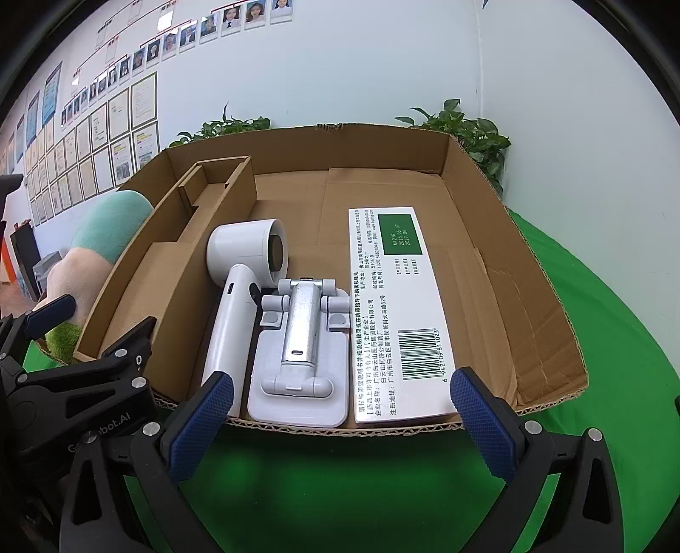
What's the difference between how far the spot at (259,154) is and how far the spot at (435,317) is from the camera (millimetres)?

184 mm

In three-dimensional space, how far apart are the spot at (374,90) and the spot at (408,431) (millimetres)?

1217 mm

What's the camera's distance to the green-covered desk at (340,477) (millimetres)?

130 mm

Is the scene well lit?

Yes, the scene is brightly and evenly lit.

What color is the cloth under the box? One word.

Green

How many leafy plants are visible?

Two plants

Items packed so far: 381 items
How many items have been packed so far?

So far, 381 items have been packed.

Give me the direct distance from the green-covered desk at (340,477) to the spot at (240,370). (in millimetres)

95 mm

